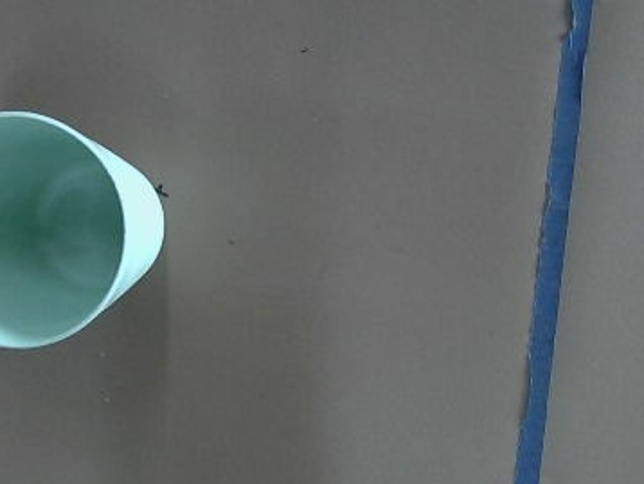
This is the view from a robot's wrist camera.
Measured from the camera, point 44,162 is 33.0 cm away.
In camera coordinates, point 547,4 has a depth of 33.6 cm.
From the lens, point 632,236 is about 33.9 cm away.
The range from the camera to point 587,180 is 33.9 cm.
